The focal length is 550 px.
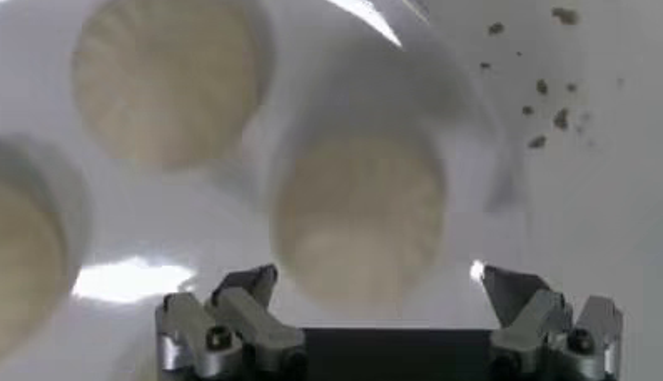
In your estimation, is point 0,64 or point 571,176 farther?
point 571,176

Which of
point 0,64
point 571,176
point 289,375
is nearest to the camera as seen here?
point 289,375

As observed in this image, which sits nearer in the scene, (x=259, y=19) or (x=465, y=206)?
(x=259, y=19)

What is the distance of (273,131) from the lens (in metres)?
0.267

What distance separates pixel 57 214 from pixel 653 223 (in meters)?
0.312

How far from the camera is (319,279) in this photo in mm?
276

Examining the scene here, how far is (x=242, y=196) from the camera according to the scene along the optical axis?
0.269 m

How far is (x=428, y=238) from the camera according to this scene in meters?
0.278

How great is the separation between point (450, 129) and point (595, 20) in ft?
0.365

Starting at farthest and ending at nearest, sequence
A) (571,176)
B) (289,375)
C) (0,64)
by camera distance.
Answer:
(571,176) → (0,64) → (289,375)

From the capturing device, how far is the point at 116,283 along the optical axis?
10.43 inches

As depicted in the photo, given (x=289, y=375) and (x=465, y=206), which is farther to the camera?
(x=465, y=206)

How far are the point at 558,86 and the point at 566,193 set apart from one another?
0.193 feet

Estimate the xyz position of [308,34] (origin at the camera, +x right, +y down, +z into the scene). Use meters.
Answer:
(-0.011, -0.075, 0.257)

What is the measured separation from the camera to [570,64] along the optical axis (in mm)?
291

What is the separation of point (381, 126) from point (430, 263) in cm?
7.4

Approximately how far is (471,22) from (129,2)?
169mm

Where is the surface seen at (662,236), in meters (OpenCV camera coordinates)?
(0.188, 0.026, 0.305)

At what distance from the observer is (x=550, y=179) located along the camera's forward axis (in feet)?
0.965

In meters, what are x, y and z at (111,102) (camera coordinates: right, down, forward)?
(-0.090, -0.036, 0.224)

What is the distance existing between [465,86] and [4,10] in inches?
8.25

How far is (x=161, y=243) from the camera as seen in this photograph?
0.266 m

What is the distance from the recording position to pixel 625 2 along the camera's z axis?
0.292 metres
